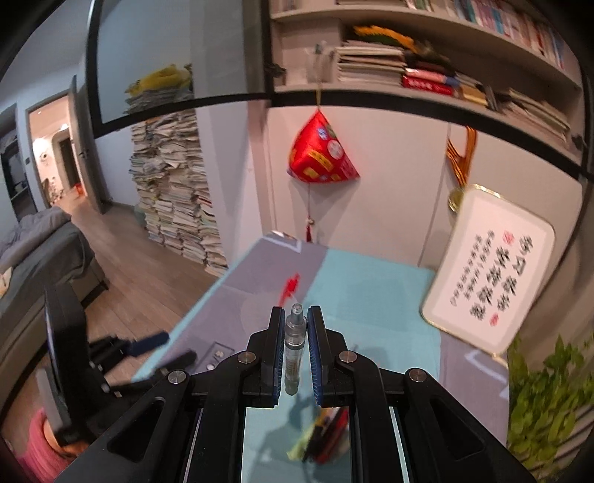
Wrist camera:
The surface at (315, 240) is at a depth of 0.808m.
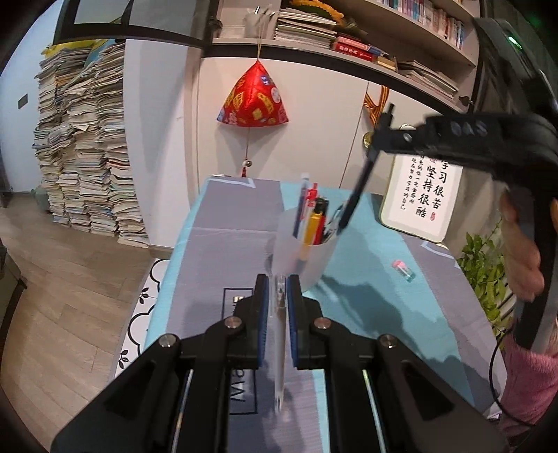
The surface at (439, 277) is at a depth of 0.337m.
